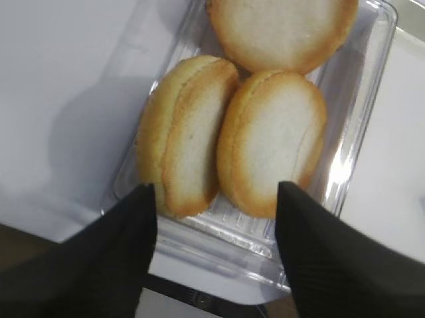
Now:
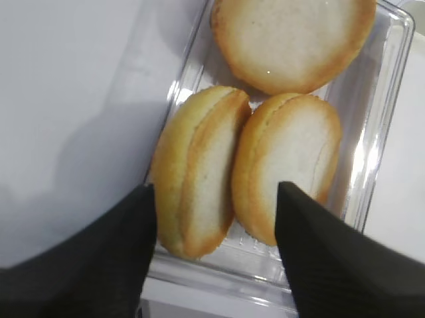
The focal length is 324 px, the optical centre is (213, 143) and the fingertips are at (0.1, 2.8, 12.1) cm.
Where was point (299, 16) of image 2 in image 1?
[288, 2]
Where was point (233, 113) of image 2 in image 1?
[221, 82]
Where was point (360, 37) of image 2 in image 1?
[345, 24]
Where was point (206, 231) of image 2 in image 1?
[188, 191]
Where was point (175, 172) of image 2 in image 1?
[161, 123]
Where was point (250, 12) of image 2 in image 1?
out of view
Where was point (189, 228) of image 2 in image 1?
[172, 182]
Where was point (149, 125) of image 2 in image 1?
[138, 100]
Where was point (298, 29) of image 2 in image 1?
[287, 14]
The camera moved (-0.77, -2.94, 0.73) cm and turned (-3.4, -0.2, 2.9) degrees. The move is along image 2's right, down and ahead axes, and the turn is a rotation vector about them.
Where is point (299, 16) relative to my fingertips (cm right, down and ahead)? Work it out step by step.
In image 1: (288, 2)
Lens distortion: small
Corrected for the turn = (288, 2) rotated by (3.4, 0.2, -2.9) degrees = (283, -25)
Disparity in y = -25 - 16 = -41 px
Pixels from centre = -25 - 143 = -168 px
Depth = (focal length * move down - pixels from centre * move ahead) / disparity = (324 * (-2.94) - (-168) * 0.73) / (-41) = (-952.56 - (-122.64)) / (-41) = -829.92 / (-41) = 20.2 cm
Right of the camera = (x - centre x) * depth / focal length = (299 - 213) * 20.2 / 324 = 5.4 cm
Down from the camera = (y - centre y) * depth / focal length = (16 - 143) * 20.2 / 324 = -7.9 cm
From the fingertips = (right, down, depth) - fingertips = (5.4, -7.9, 20.2) - (0.1, 2.8, 12.1) = (5.3, -10.7, 8.1) cm
Between the fingers? no
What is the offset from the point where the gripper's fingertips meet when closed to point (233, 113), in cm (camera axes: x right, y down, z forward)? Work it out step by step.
In image 1: (221, 82)
Lens distortion: small
Corrected for the turn = (221, 82) rotated by (3.4, 0.2, -2.9) degrees = (219, 61)
Disparity in y = 61 - 113 = -52 px
Pixels from centre = 61 - 143 = -82 px
Depth = (focal length * move down - pixels from centre * move ahead) / disparity = (324 * (-2.94) - (-82) * 0.73) / (-52) = (-952.56 - (-59.86)) / (-52) = -892.7 / (-52) = 17.2 cm
Right of the camera = (x - centre x) * depth / focal length = (233 - 213) * 17.2 / 324 = 1.1 cm
Down from the camera = (y - centre y) * depth / focal length = (113 - 143) * 17.2 / 324 = -1.6 cm
From the fingertips = (right, down, depth) - fingertips = (1.1, -1.6, 17.2) - (0.1, 2.8, 12.1) = (1.0, -4.4, 5.1) cm
Between the fingers? no
